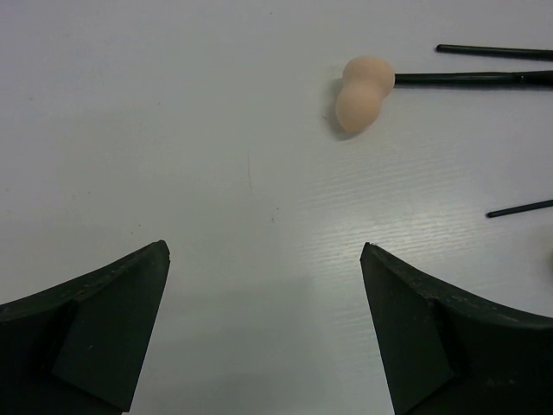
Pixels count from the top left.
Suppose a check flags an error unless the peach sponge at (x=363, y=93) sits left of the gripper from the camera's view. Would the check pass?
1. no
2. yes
1
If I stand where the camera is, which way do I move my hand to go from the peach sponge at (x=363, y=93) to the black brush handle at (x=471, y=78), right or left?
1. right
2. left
1
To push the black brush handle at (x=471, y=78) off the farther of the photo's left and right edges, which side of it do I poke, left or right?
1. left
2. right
2
